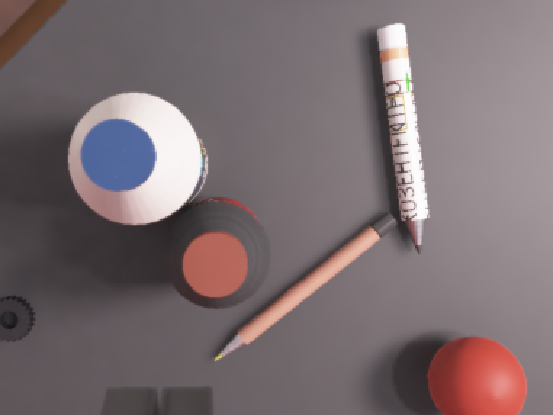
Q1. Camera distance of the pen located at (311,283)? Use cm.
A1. Close to 41.2 centimetres.

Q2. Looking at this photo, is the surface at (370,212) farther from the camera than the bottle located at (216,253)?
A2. yes

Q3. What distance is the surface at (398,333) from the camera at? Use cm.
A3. 42.9 centimetres.

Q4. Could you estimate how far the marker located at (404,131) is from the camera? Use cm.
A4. Roughly 40.6 centimetres from the viewpoint.

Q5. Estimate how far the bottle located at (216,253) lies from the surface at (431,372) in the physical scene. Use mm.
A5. Around 185 millimetres.

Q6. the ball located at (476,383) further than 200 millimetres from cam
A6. yes

